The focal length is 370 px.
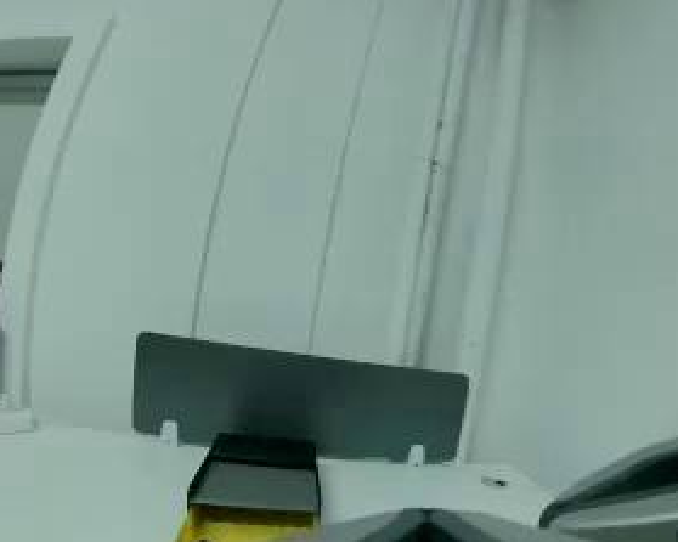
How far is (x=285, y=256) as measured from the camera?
990 mm

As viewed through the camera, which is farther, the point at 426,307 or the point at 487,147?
the point at 487,147

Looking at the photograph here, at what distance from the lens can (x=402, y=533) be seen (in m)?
0.084

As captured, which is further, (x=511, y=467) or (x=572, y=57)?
(x=572, y=57)

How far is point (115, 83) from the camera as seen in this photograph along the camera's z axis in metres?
0.989

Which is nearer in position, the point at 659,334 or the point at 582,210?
the point at 659,334

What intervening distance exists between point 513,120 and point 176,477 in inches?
50.18

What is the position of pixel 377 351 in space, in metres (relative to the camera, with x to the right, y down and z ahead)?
(0.103, 0.220, 0.987)

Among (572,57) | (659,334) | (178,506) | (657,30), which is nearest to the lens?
(178,506)

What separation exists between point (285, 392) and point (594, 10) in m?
1.641

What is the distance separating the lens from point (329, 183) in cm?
102.1

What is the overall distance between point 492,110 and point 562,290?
632mm

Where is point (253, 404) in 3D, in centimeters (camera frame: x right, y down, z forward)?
(-20.4, 30.2, 82.3)

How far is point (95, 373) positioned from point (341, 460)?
68.4cm

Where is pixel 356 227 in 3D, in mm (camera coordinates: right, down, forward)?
(45, -120, 1016)

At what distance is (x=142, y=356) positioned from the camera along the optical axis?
808mm

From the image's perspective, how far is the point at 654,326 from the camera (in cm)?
60.9

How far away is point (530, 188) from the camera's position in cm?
106.5

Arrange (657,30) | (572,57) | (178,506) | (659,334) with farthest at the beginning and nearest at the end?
1. (572,57)
2. (657,30)
3. (659,334)
4. (178,506)

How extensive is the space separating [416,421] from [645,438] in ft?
1.786

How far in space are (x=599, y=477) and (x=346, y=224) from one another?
2.994 feet

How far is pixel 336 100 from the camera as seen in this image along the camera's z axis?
41.26 inches

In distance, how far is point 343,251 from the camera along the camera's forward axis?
1006 mm
